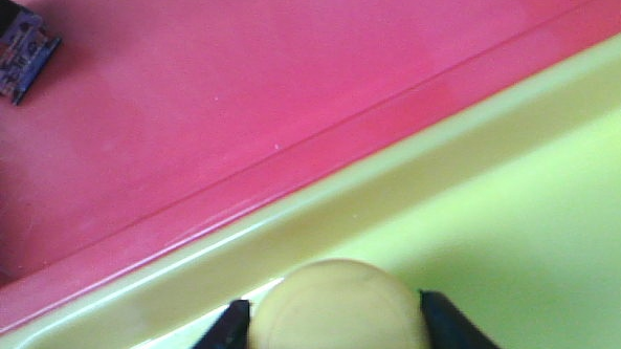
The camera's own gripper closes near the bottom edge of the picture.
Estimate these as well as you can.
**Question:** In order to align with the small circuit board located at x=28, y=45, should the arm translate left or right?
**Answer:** Left

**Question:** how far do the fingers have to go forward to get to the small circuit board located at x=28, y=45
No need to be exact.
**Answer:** 11cm

